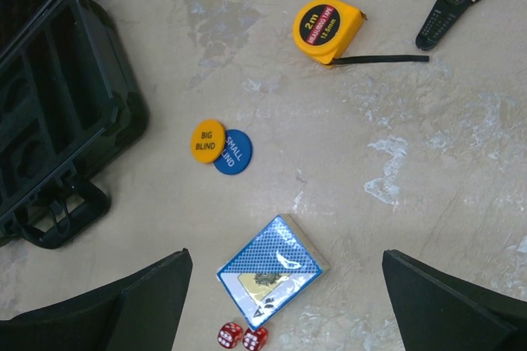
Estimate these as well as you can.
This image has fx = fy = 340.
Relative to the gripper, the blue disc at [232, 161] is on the left.
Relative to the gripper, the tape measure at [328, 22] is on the right.
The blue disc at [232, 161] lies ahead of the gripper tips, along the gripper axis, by 18.7 centimeters.
